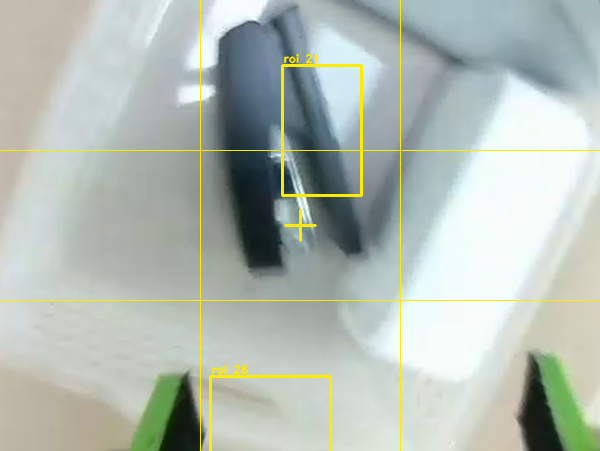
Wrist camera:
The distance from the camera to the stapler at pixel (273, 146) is twenty-five centimetres.
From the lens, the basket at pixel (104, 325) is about twenty-six centimetres away.
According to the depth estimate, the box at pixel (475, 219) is twenty-three centimetres from the camera.
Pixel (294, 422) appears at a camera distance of twenty-five centimetres.
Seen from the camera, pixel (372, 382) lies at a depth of thirty-two centimetres.
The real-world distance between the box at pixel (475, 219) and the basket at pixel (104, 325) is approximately seventeen centimetres.
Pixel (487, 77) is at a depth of twenty-four centimetres.
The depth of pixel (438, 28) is twenty-four centimetres.
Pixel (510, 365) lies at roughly thirty-five centimetres from the camera.
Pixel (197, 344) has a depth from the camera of twenty-nine centimetres.
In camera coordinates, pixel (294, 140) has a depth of twenty-five centimetres.
